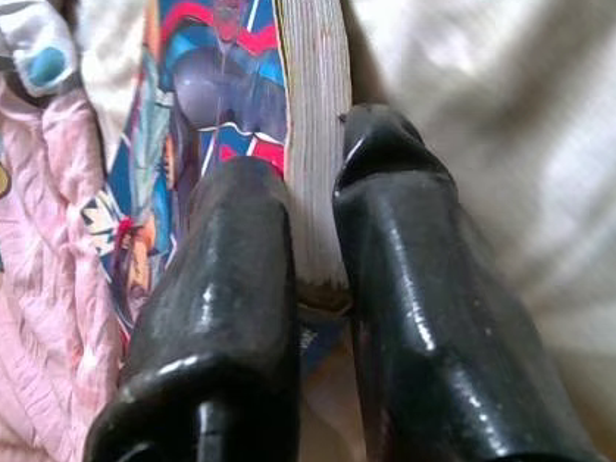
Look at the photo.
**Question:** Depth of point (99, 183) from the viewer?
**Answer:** Roughly 32.0 centimetres

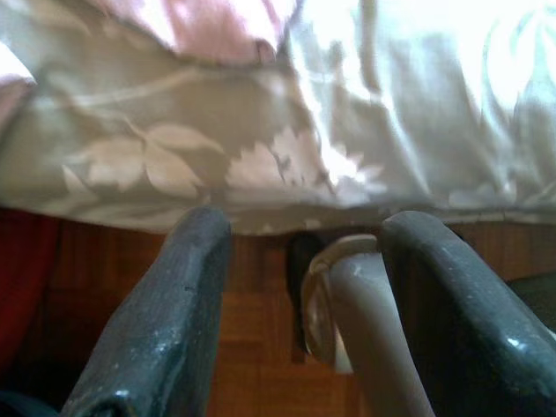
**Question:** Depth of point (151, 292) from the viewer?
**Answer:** Roughly 6.1 centimetres

